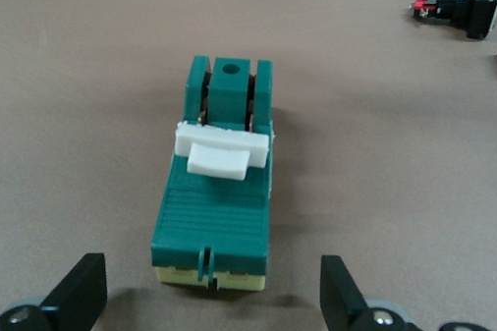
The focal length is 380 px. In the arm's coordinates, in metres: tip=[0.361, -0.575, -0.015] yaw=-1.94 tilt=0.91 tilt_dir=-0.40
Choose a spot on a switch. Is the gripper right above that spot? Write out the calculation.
Switch: at (215, 199)
Spot straight below the gripper: (212, 277)
Gap right in the picture ~ 0.001 m
Gap up in the picture ~ 0.016 m
Picture right, in the arm's axes = (cos(yaw), sin(yaw)) = (cos(-1.94), sin(-1.94)) = (-0.361, -0.933)
Picture up, in the arm's axes = (-sin(yaw), cos(yaw)) = (0.933, -0.361)
Move = gap right * picture right + gap up * picture up = 0.001 * (-0.361, -0.933) + 0.016 * (0.933, -0.361) = (0.015, -0.007) m
New position = tip + move = (0.361, -0.575) + (0.015, -0.007) = (0.376, -0.582) m
Length of the move = sqrt(0.015**2 + (-0.007)**2) = 0.017 m
Lined up (within 0.02 m)? 0.017 < 0.02, so yes
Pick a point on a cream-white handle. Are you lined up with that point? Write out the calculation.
Cream-white handle: at (219, 150)
Spot straight below the gripper: (212, 277)
Gap right in the picture ~ 0.003 m
Gap up in the picture ~ 0.028 m
Picture right, in the arm's axes = (cos(yaw), sin(yaw)) = (cos(-1.94), sin(-1.94)) = (-0.361, -0.933)
Picture up, in the arm's axes = (-sin(yaw), cos(yaw)) = (0.933, -0.361)
Move = gap right * picture right + gap up * picture up = 0.003 * (-0.361, -0.933) + 0.028 * (0.933, -0.361) = (0.025, -0.013) m
New position = tip + move = (0.361, -0.575) + (0.025, -0.013) = (0.386, -0.588) m
Length of the move = sqrt(0.025**2 + (-0.013)**2) = 0.028 m
Lined up (within 0.02 m)? 0.028 >= 0.02, so no
